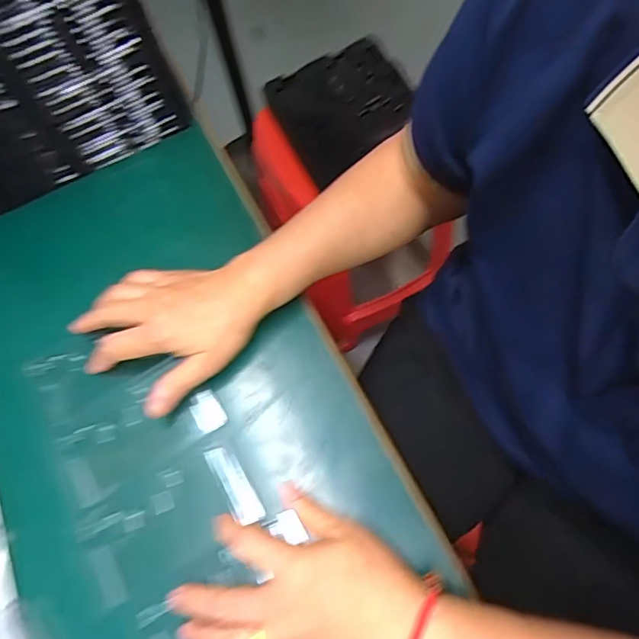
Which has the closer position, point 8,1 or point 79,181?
point 8,1

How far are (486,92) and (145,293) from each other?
11.51 inches

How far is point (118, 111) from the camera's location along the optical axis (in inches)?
18.50

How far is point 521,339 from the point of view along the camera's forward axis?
31.6 cm

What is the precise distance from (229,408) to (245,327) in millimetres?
67

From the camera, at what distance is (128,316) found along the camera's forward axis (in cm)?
38.8

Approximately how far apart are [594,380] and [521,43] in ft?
0.591

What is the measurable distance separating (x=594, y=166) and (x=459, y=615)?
0.819 ft

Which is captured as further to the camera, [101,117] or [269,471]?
[101,117]

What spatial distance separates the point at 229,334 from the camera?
14.98 inches

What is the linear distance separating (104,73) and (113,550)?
0.407 metres

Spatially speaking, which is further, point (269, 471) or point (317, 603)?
point (269, 471)

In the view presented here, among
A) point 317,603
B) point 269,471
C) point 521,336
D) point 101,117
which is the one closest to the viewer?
point 317,603

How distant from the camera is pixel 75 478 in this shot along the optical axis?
14.59 inches

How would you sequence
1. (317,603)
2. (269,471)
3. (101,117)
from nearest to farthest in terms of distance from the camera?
(317,603) → (269,471) → (101,117)

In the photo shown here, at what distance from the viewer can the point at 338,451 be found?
37.6cm

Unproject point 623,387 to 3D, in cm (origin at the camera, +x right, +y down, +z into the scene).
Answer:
(16.1, 3.6, 25.1)

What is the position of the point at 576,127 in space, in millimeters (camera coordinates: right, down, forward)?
(114, -86, 212)

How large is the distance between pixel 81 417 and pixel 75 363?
0.169 feet

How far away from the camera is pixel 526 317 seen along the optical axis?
0.302m

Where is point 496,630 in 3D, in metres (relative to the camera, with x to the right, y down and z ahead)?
(0.099, 0.174, 0.265)

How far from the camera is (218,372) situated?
1.289 feet

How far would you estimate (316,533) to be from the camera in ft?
1.056
